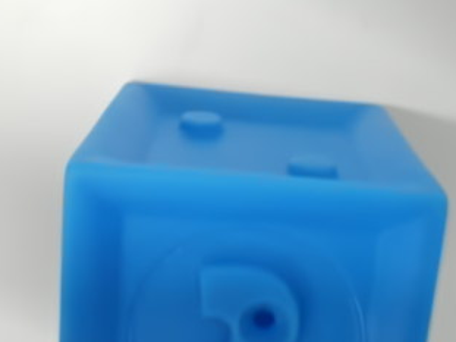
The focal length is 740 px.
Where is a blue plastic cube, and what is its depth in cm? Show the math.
Position in the image: (254, 235)
Edge pixels: (62, 281), (429, 310)
Size in the image = sqrt((429 - 62)^2 + (310 - 281)^2) = 368 px
Real size ≈ 5.5 cm
Depth = focal length * real size / size in the image = 740 * 5.5 / 368 = 11.1 cm
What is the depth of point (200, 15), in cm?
15.1
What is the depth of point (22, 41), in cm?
15.2
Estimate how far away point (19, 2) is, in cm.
15.0
